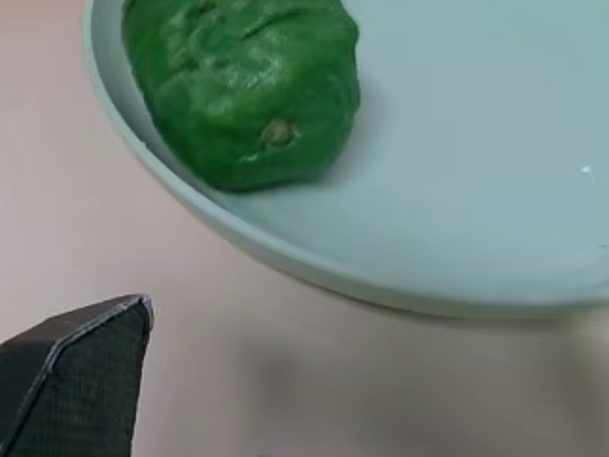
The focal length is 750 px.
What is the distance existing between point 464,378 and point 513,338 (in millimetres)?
18

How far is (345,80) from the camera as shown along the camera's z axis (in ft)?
0.574

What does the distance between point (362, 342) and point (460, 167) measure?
2.56 inches

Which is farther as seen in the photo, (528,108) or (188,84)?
(528,108)

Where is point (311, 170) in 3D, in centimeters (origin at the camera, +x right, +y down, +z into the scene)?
(0.2, -1.4, 18.3)

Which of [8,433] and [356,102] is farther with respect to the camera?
[356,102]

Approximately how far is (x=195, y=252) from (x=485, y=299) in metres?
0.067

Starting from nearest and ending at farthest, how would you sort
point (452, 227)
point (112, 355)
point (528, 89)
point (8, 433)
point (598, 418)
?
point (8, 433)
point (112, 355)
point (598, 418)
point (452, 227)
point (528, 89)

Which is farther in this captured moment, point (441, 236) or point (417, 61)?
point (417, 61)

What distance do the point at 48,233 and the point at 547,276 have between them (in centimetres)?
11.8

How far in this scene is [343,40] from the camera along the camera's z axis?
17.2 cm

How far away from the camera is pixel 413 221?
7.31 inches

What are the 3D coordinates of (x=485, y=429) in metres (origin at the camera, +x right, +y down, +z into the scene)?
(0.037, 0.042, 0.151)

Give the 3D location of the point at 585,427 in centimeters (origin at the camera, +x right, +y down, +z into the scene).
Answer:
(5.9, 4.2, 15.2)

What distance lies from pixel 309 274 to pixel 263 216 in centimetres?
2.3

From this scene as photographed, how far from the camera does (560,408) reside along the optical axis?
6.11 inches

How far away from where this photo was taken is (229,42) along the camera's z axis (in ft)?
0.551

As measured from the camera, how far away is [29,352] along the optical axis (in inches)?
2.98

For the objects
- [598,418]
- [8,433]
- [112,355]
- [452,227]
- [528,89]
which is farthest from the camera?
[528,89]

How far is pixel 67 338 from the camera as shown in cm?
7.8

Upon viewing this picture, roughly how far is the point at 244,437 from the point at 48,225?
0.236 ft

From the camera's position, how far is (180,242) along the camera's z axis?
0.583 ft

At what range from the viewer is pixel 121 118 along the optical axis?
176 mm
